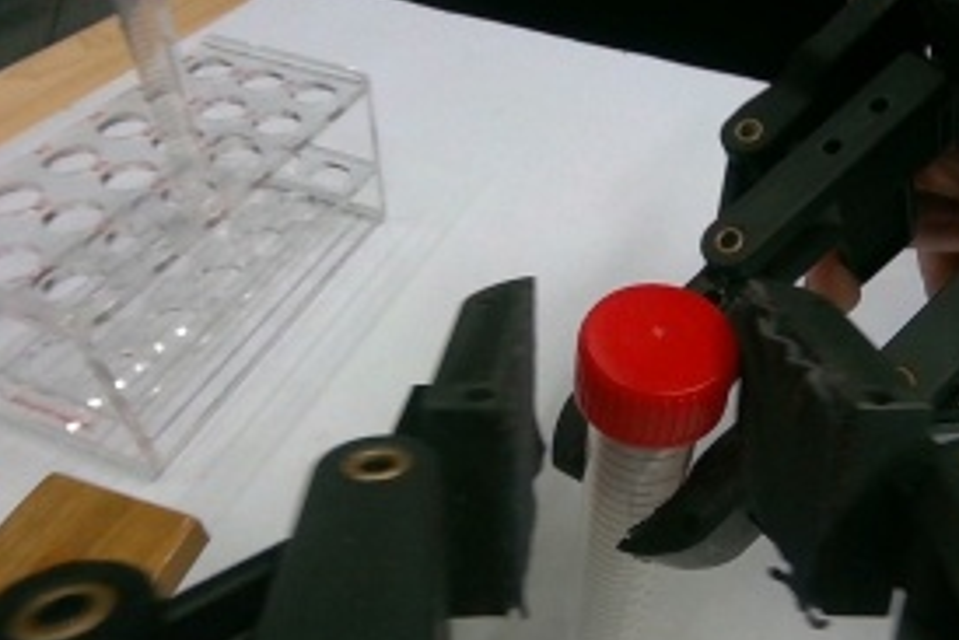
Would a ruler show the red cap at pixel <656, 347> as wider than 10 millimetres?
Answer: Yes
